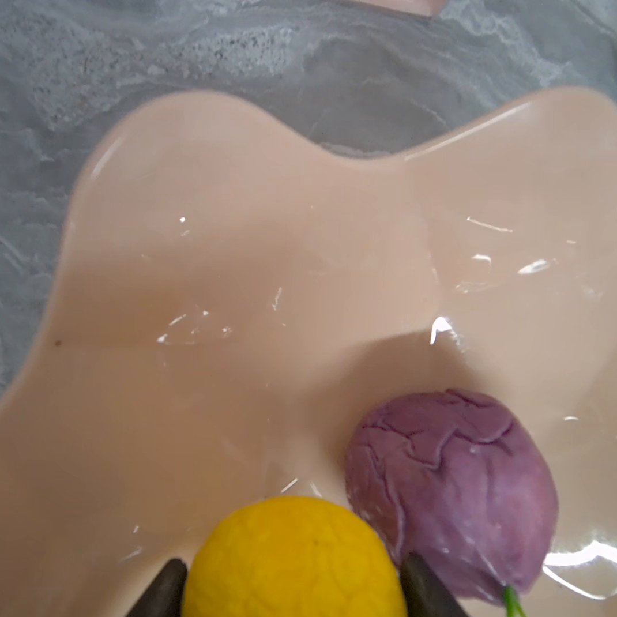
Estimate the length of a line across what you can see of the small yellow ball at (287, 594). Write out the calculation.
Real span ≈ 4.6 cm
Edge pixels: (184, 594), (403, 594)
Span in the image = 403 − 184 = 219 px
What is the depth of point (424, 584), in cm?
8.1
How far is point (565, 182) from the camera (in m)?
0.098
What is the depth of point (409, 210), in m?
0.100
